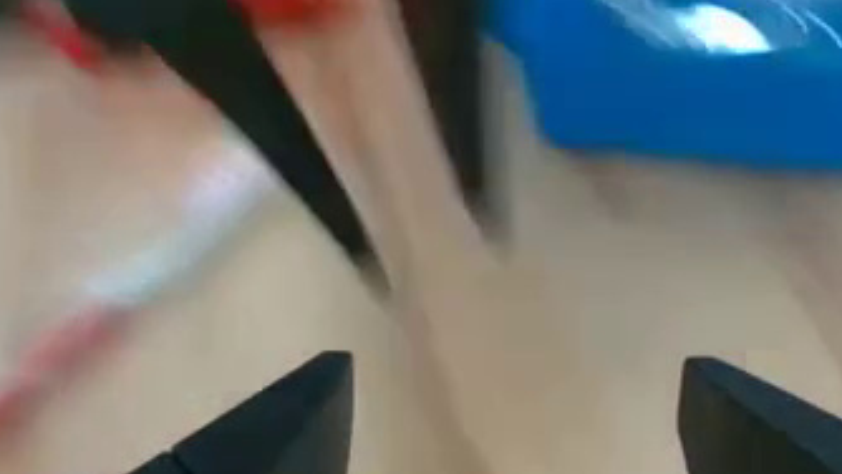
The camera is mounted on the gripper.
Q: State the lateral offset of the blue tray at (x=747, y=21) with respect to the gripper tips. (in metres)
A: Centering the tool tip on the blue tray at (x=747, y=21) calls for a sideways translation of 0.11 m right.
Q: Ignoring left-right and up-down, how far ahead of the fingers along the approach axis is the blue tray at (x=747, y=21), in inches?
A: The gripper's remaining advance to be level with the blue tray at (x=747, y=21) is 10 in.
